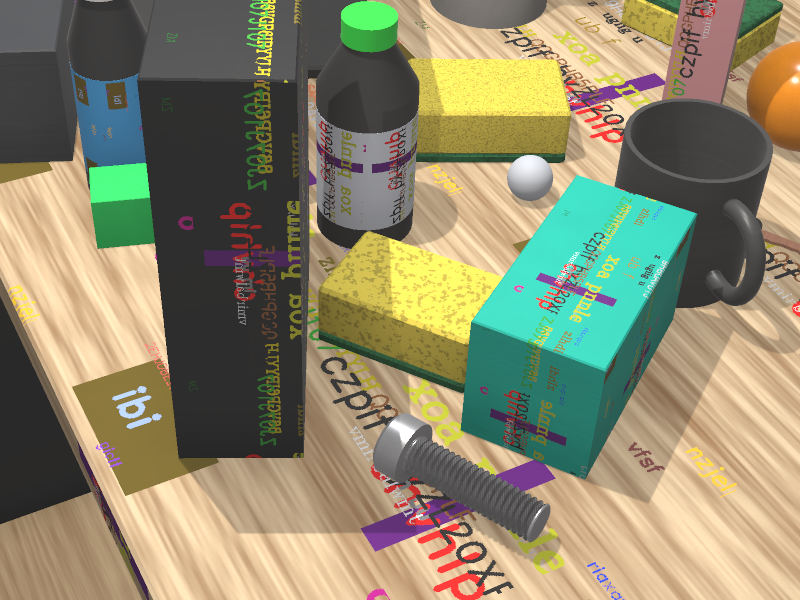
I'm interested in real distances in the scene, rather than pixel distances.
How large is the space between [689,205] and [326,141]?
0.197 m

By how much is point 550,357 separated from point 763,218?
0.260m

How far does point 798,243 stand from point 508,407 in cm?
24.7

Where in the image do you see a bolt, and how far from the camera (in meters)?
[456, 477], 0.614 meters

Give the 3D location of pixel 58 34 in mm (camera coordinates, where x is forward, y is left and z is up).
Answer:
(786, 200, 156)

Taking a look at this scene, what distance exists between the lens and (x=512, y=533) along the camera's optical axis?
2.035 feet

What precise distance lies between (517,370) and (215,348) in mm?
139

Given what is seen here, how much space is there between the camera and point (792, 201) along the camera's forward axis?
0.820 meters

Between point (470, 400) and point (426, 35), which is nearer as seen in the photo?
point (470, 400)

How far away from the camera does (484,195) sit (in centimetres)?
81.3

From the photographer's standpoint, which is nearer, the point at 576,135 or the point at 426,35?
the point at 576,135

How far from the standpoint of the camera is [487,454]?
0.656 metres

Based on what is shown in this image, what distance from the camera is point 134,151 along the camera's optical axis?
30.43 inches

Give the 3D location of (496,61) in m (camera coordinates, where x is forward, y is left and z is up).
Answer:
(0.857, -0.062, 0.152)

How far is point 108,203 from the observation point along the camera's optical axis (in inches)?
29.24

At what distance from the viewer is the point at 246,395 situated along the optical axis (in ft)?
2.031

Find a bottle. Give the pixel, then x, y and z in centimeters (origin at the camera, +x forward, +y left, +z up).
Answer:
[366,130], at (71.5, 1.8, 9.0)

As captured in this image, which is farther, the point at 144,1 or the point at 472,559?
the point at 144,1

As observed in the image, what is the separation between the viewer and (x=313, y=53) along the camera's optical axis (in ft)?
2.981
